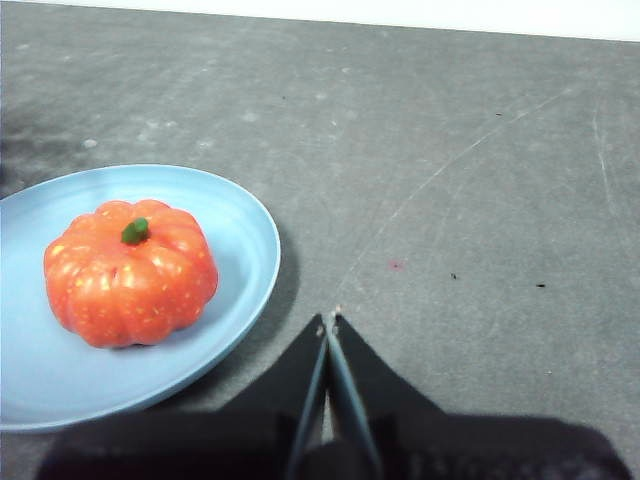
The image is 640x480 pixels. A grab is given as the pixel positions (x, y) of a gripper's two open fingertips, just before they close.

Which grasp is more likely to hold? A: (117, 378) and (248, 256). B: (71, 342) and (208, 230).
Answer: B

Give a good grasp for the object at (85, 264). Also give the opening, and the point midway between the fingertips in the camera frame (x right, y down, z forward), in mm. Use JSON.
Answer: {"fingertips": [[37, 307], [218, 245]], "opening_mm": 90, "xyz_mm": [-100, 19, 234]}

